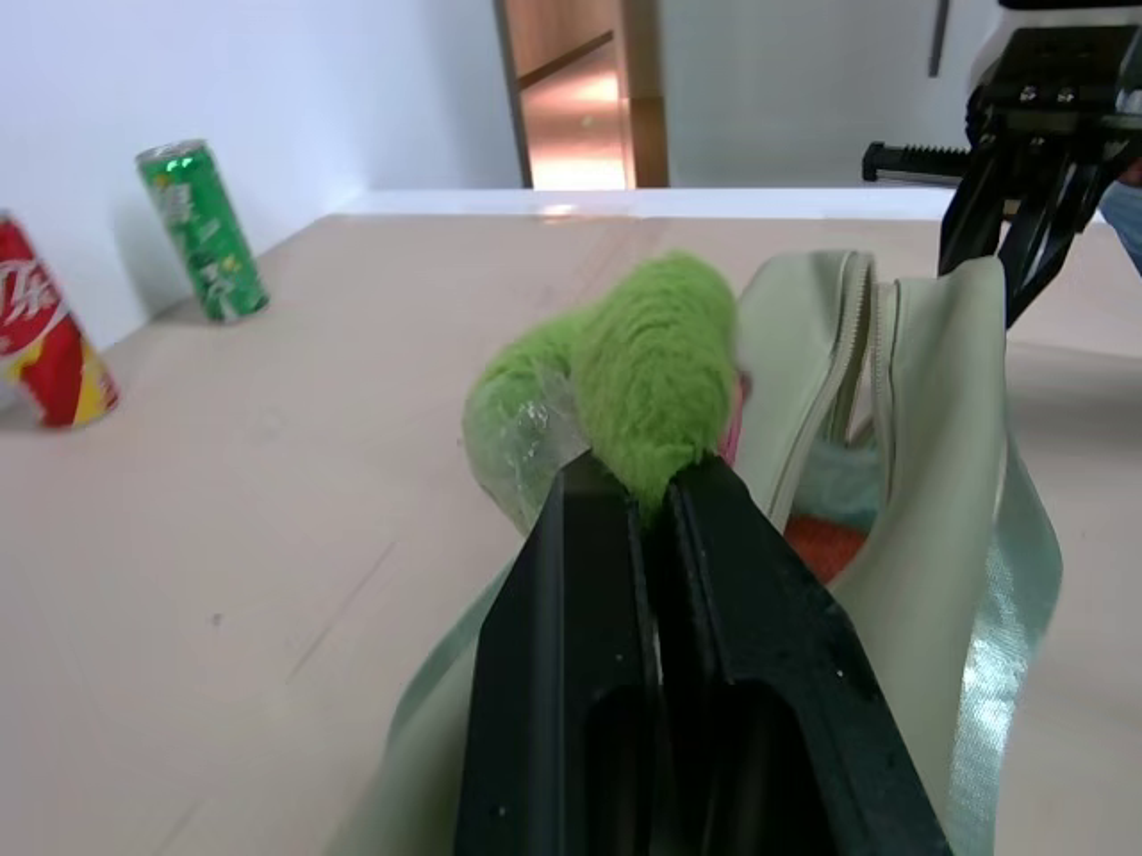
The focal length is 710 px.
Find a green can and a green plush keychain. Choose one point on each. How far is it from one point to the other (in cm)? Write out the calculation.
Green can: pixel (181, 173), depth ≈ 52.7 cm
Green plush keychain: pixel (628, 378), depth ≈ 7.9 cm
Gap across the image ≈ 35.9 cm
Depth gap = 52.7 − 7.9 = 44.8 cm
Distance = √(gap across the image² + depth gap²) = √(35.9² + 44.8²) = 57.4 cm
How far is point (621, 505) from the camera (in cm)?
7.6
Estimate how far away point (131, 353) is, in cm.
56.7
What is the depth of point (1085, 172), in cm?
21.6
